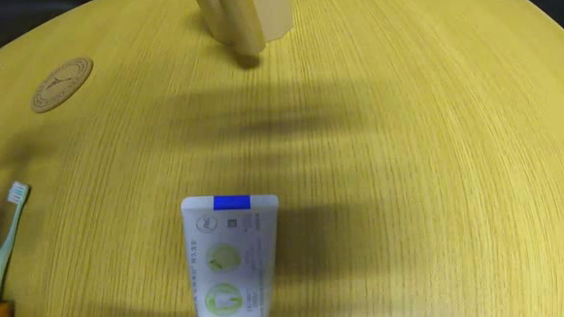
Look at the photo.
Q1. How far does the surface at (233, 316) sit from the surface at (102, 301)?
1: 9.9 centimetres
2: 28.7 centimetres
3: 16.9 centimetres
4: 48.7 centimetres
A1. 1: 9.9 centimetres

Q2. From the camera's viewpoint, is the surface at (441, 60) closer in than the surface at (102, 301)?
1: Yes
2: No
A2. 2: No

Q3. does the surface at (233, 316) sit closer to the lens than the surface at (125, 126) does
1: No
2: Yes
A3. 2: Yes

